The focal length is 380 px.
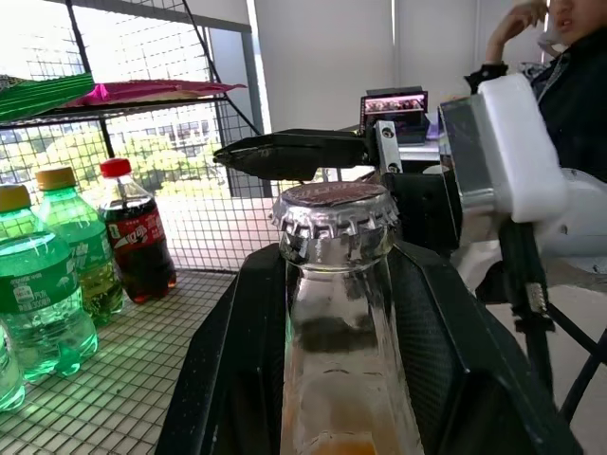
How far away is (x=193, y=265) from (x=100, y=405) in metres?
0.22

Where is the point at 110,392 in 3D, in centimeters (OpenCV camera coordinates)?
(-15.1, 12.8, 29.2)

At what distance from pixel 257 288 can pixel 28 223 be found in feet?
0.95

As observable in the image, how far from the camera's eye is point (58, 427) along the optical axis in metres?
0.26

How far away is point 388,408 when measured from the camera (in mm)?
91

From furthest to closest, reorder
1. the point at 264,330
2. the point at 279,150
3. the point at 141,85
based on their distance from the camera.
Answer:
1. the point at 141,85
2. the point at 279,150
3. the point at 264,330

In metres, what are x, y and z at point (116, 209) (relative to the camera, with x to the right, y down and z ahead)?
(-0.192, -0.021, 0.384)

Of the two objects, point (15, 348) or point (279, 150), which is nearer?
point (279, 150)

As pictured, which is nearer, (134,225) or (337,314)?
(337,314)

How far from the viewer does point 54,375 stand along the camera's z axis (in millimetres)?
316

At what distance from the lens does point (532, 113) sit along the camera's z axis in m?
0.11

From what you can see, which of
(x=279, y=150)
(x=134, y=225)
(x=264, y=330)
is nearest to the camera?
(x=264, y=330)

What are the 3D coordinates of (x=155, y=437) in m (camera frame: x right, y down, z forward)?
(-0.098, 0.137, 0.246)

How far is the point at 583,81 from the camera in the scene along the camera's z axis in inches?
33.80

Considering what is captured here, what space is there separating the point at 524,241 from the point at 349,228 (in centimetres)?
8.1

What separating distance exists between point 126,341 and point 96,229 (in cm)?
11.1

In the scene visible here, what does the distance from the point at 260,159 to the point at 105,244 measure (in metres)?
0.26

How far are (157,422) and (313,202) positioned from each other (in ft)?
0.81

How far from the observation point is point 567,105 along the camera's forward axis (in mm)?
877

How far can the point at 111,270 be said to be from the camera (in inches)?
14.95

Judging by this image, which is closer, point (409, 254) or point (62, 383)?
point (409, 254)

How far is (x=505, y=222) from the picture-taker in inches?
5.01

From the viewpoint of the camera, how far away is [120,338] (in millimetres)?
359
